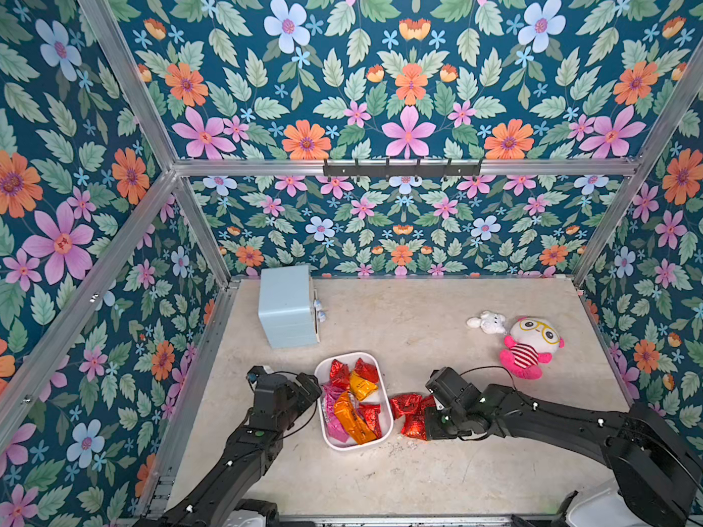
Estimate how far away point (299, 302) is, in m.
0.944
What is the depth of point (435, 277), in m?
1.256
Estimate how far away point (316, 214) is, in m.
1.076
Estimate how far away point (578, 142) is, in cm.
91.6
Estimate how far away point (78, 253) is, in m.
0.701
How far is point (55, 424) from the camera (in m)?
0.647
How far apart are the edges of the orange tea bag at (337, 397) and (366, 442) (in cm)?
12.0
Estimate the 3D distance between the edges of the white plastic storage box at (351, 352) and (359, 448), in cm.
25.2
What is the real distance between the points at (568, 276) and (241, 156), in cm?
106.0
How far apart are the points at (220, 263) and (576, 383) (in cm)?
111.9
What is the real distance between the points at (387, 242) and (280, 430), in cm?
67.8
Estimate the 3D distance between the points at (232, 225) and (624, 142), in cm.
108.0
